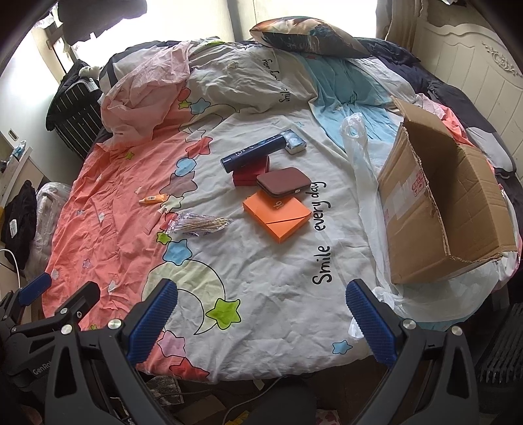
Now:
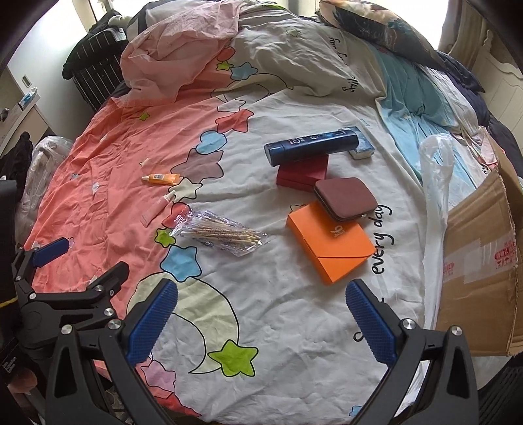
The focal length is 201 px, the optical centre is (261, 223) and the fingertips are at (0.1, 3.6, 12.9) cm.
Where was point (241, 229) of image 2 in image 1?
[213, 218]
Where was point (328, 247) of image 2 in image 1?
[273, 216]
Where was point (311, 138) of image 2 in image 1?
[250, 147]
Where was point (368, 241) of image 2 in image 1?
[305, 207]
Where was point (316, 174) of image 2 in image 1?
[259, 171]
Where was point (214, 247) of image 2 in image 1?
[198, 235]
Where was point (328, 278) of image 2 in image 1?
[277, 236]
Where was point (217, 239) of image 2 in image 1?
[199, 229]
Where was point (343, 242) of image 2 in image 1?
[284, 210]
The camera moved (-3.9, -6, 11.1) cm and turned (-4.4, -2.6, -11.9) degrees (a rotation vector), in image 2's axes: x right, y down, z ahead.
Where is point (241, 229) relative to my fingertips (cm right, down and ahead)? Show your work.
Match in image 1: (213, 218)
Lens distortion: small
With the camera's turn undone = (213, 218) rotated by (4.4, 2.6, 11.9) degrees = (226, 194)
Parallax in y = 194 − 229 = -35 px
Pixels from centre = 194 − 223 = -29 px
Depth = (focal length × move down − pixels from centre × move ahead) / parallax = (201 × (-6) − (-29) × 11.1) / (-35) = (-1206 − (-321.9)) / (-35) = -884.1 / (-35) = 25.3 cm
Right of the camera = (x − centre x) × depth / focal length = (241 − 261) × 25.3 / 201 = -2.5 cm
Down from the camera = (y − centre y) × depth / focal length = (229 − 223) × 25.3 / 201 = 0.8 cm
Offset = (right, down, depth) − fingertips = (-2.5, 0.8, 25.3) − (0.1, 3.6, 12.9) = (-2.6, -2.8, 12.4) cm
Would closing now pinch that exact spot? no
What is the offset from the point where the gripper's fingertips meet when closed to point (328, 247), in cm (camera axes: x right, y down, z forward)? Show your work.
Match in image 1: (273, 216)
Lens distortion: too large to triangulate
Depth by eye ≈ 22.6 cm
Right of the camera ≈ 7.8 cm
Down from the camera ≈ 2.8 cm
Offset = (right, down, depth) − fingertips = (7.8, 2.8, 22.6) − (0.1, 3.6, 12.9) = (7.7, -0.8, 9.7) cm
Would closing now pinch that exact spot? no
